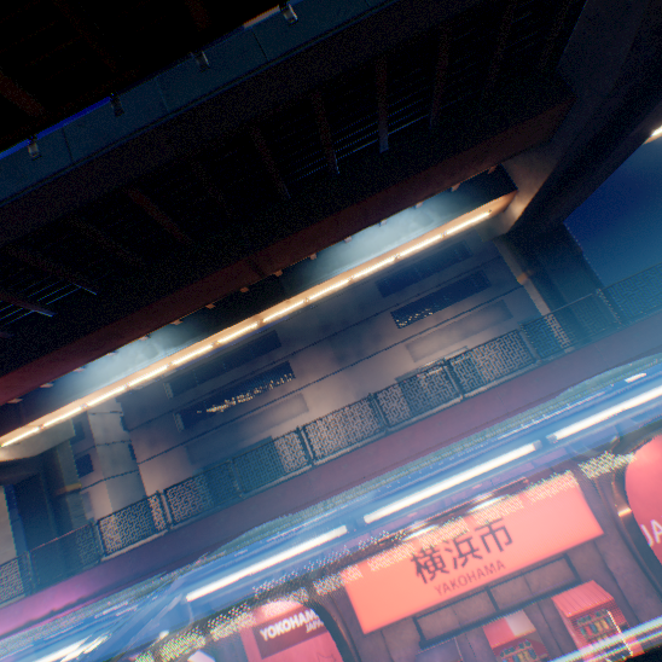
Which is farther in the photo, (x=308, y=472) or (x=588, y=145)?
(x=588, y=145)

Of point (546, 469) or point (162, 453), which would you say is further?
point (162, 453)

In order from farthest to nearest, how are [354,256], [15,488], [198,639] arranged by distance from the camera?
[15,488]
[354,256]
[198,639]

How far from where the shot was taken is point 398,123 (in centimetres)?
1200

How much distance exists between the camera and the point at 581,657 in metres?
10.1

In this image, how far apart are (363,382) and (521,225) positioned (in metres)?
17.4

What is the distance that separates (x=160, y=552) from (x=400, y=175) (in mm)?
13742

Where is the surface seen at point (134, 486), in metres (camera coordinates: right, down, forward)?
(-18.59, 14.56, 36.42)

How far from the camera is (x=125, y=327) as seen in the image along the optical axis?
13158 mm

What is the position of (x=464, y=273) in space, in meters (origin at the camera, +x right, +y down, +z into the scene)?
(11.20, -4.93, 32.88)

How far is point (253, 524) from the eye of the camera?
1157 centimetres

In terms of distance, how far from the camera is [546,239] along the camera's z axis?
2098cm

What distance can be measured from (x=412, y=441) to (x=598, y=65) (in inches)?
461

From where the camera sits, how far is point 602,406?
15.5 ft

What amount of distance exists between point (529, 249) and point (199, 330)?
1784cm

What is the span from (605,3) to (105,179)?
13.4 meters

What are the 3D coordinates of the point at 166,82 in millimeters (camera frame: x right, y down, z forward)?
(-4292, -6471, 9635)

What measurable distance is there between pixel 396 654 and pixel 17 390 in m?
15.3

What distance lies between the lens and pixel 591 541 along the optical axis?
10487 mm

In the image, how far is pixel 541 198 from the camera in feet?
55.9

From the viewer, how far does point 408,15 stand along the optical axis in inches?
359

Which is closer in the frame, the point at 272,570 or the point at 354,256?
the point at 272,570

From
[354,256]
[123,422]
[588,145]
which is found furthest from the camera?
[123,422]
